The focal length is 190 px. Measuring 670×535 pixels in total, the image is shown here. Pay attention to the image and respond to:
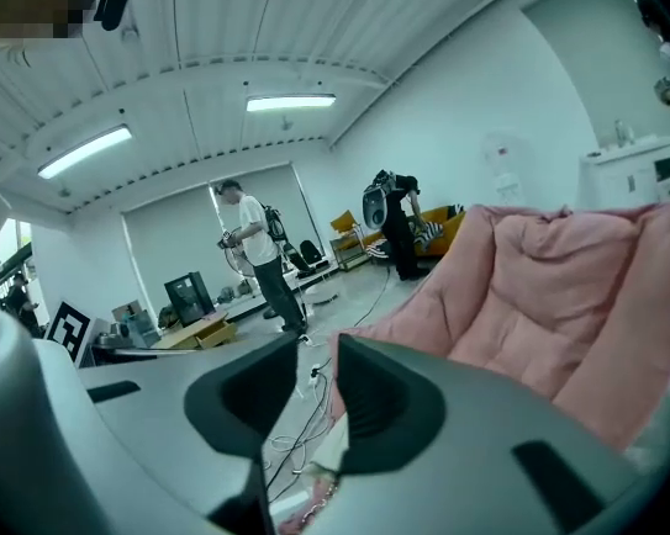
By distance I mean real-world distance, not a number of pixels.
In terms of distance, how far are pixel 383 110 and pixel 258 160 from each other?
2.38 m

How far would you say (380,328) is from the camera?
60.6cm

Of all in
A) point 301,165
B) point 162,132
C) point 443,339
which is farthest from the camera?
point 301,165

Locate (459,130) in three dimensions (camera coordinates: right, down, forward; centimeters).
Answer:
(158.8, -162.5, 171.2)

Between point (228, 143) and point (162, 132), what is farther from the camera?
point (228, 143)

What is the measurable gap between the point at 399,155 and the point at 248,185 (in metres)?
2.71

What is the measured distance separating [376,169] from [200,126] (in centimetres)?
288.6

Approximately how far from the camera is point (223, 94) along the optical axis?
1331 mm

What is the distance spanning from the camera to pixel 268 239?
1.68 m

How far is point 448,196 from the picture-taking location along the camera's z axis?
2.29 m

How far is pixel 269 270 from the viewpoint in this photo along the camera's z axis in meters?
1.72

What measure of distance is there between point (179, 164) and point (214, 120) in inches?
45.55

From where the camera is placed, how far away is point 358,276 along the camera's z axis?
309.4 centimetres

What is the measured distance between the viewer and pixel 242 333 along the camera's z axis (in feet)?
7.81

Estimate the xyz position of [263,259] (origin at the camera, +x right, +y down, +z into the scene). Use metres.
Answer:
(-0.677, -0.068, 1.680)

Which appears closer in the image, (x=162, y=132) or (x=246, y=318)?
(x=162, y=132)

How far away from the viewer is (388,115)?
2.33 meters

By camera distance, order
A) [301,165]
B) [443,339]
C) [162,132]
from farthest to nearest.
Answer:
[301,165], [162,132], [443,339]

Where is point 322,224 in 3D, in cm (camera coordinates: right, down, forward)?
(-24.8, -87.5, 373.9)

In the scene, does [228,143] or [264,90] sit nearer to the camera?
[264,90]

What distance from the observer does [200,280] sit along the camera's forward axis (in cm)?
221.7

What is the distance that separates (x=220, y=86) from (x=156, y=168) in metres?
1.81

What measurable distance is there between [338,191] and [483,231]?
146.39 inches
